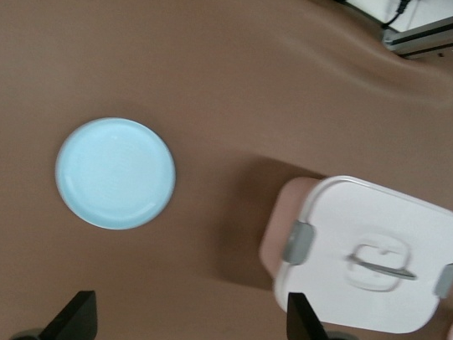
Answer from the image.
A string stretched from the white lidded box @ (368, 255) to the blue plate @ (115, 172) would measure 44 centimeters.
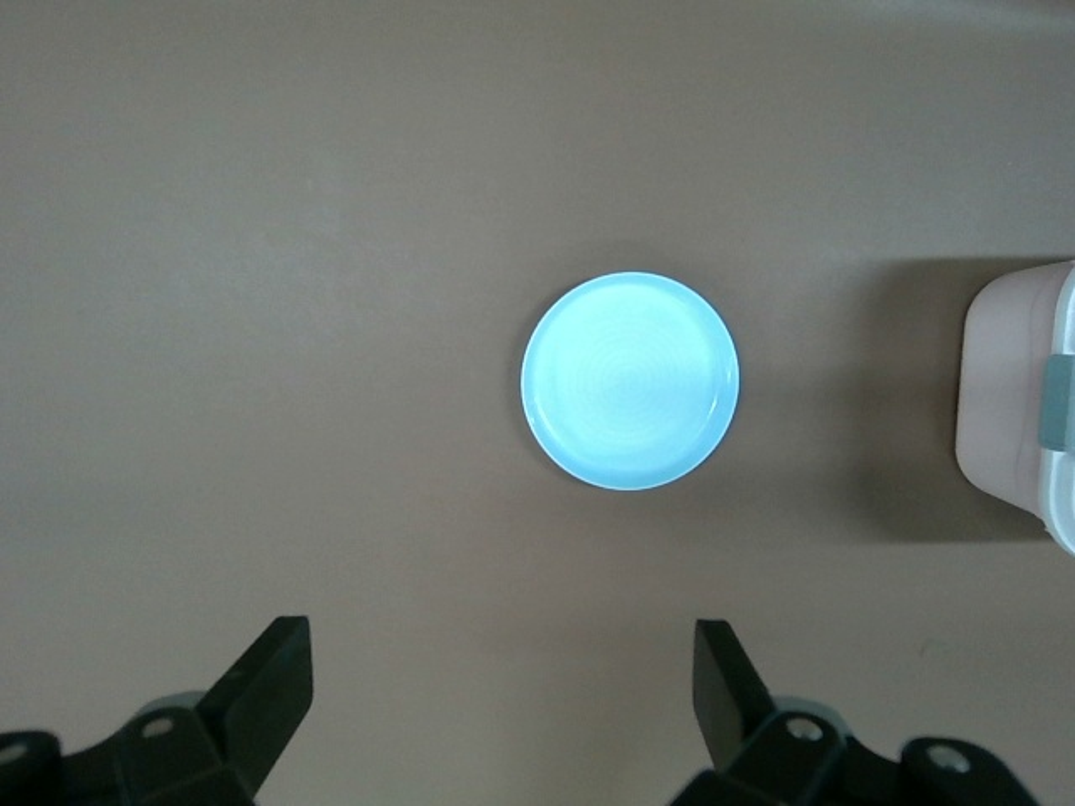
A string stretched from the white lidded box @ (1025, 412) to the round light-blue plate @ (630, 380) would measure 30 centimeters.
